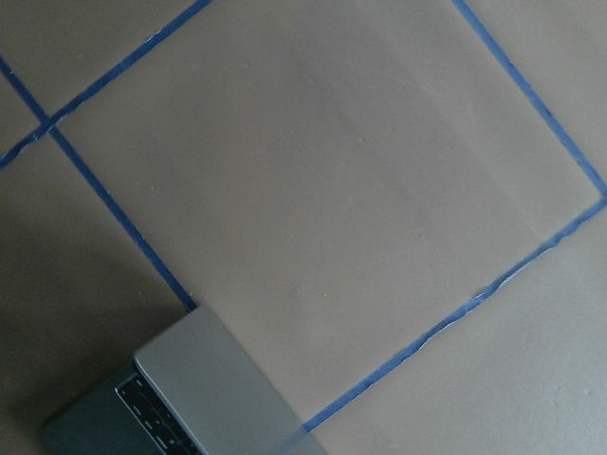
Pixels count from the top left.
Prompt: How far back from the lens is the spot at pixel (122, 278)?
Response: 44.7 cm, roughly.

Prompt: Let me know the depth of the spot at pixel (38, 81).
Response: Its depth is about 44.3 cm.

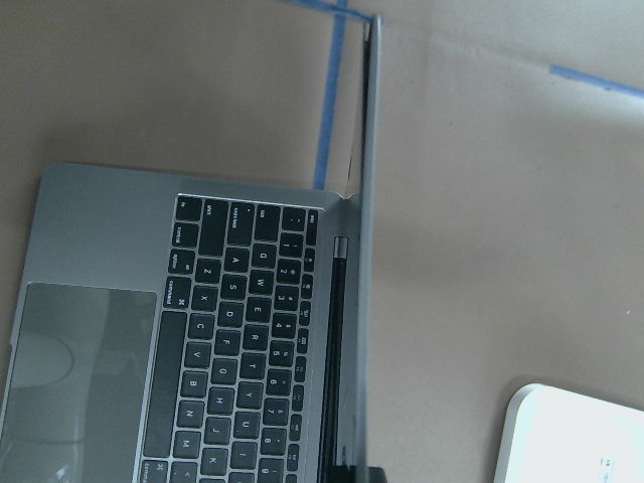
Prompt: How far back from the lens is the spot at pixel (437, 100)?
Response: 41.1 cm, roughly.

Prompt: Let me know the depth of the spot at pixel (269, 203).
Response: Its depth is about 36.1 cm.

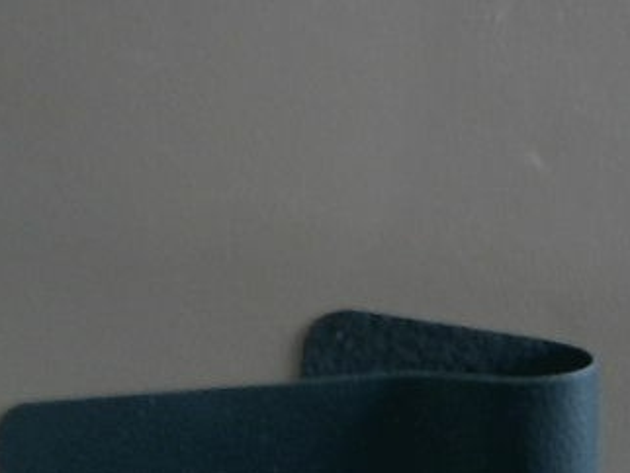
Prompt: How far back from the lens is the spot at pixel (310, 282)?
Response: 19.6 cm, roughly.

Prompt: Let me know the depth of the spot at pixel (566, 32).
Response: Its depth is about 17.0 cm.

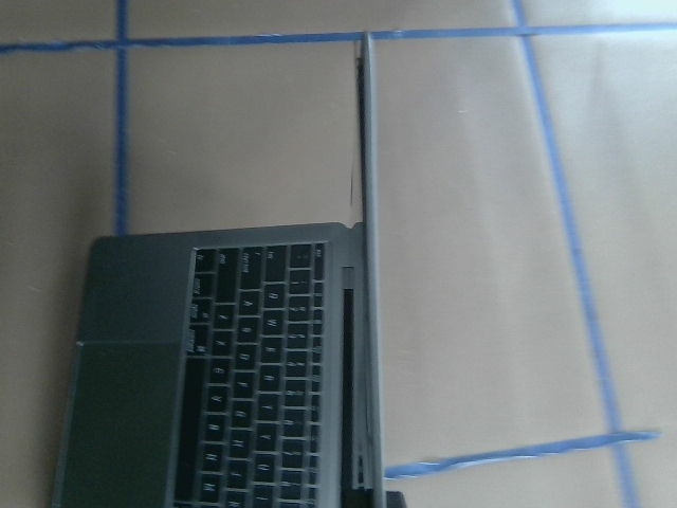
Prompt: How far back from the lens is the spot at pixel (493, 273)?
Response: 43.9 cm, roughly.

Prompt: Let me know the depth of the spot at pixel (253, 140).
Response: Its depth is about 44.8 cm.

